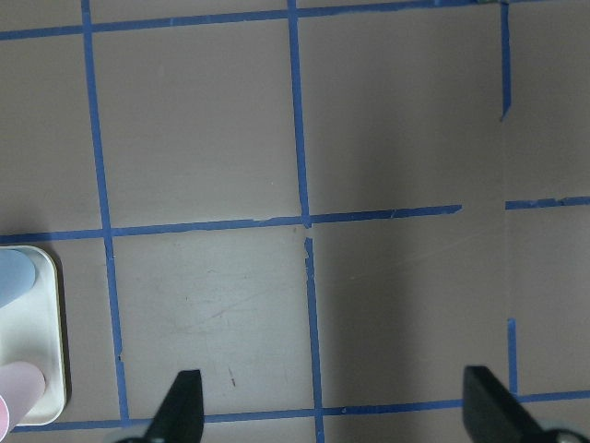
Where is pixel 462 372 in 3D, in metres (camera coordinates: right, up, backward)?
(0.203, -0.184, -0.528)

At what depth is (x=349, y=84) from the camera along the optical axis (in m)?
0.503

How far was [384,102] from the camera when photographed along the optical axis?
504 mm

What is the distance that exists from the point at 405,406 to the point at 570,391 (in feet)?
0.675

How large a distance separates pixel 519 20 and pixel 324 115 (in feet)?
0.822

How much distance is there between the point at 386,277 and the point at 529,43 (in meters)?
0.320

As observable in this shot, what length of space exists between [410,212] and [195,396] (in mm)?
418

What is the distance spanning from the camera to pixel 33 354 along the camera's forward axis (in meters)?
0.527

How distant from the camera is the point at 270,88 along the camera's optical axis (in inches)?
19.84

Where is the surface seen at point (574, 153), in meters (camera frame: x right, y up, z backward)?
(0.329, 0.083, -0.507)

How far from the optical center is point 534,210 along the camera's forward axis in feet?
1.681

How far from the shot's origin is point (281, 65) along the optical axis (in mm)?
502

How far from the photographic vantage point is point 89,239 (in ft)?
1.704

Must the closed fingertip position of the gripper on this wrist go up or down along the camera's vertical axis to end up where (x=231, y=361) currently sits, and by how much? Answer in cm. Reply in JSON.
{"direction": "down", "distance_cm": 11.3}

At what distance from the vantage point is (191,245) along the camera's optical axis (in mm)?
519

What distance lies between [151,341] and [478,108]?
48.4cm

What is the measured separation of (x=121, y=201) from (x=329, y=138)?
261mm

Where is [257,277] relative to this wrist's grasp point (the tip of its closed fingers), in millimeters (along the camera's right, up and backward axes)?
(-61, -8, -361)

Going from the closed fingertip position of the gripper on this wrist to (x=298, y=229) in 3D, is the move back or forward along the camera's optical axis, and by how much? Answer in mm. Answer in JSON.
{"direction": "forward", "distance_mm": 356}

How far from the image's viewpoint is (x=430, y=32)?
0.497 meters

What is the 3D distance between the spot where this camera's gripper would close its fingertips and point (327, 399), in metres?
0.406

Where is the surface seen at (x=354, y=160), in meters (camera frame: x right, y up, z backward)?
(0.068, 0.075, -0.510)
